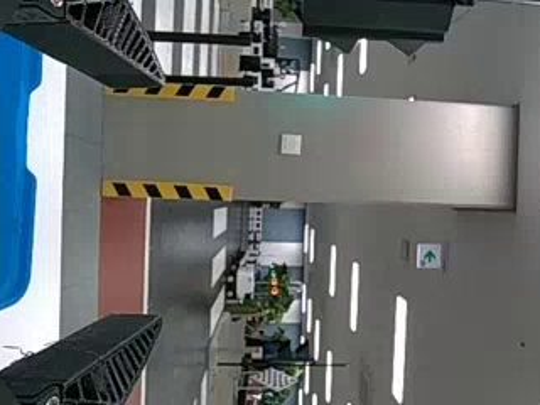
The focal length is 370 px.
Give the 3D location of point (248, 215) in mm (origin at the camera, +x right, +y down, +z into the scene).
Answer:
(-381, 238, 6943)

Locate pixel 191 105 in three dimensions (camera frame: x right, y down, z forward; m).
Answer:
(-0.474, -0.594, 2.278)

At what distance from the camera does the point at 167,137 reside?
7.463ft

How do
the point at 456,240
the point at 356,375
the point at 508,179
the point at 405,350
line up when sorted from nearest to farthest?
the point at 508,179, the point at 456,240, the point at 405,350, the point at 356,375

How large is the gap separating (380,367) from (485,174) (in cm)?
316.7

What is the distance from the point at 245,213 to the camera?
695.0 cm

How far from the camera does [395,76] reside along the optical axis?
444.6 centimetres

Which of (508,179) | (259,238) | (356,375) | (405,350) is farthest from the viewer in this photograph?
(259,238)

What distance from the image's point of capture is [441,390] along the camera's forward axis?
3.082 metres

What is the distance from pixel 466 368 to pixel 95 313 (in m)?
2.687

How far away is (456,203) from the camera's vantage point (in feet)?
7.428

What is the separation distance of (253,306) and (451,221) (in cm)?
465.9

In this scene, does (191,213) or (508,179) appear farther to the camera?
(191,213)

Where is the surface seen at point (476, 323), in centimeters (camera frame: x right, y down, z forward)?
(156.5, 91.8, 262.9)

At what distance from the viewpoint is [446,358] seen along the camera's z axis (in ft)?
9.905

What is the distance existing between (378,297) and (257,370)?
3383 mm

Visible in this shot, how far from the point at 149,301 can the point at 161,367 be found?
0.759 metres

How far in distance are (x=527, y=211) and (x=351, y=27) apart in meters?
1.589

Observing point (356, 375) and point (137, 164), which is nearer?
point (137, 164)

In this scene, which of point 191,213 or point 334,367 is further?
point 334,367

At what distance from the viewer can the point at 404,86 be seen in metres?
4.204

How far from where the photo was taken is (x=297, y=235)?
6.931 m

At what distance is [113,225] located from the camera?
2902mm
